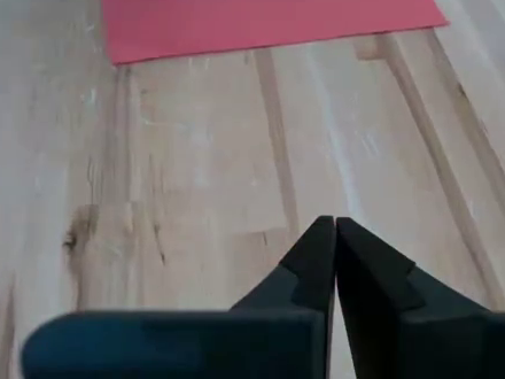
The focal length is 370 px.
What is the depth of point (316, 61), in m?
0.31
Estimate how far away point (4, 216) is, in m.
0.21
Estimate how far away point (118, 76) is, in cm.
27.4
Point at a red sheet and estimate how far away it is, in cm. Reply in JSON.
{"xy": [265, 7], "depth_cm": 33.3}
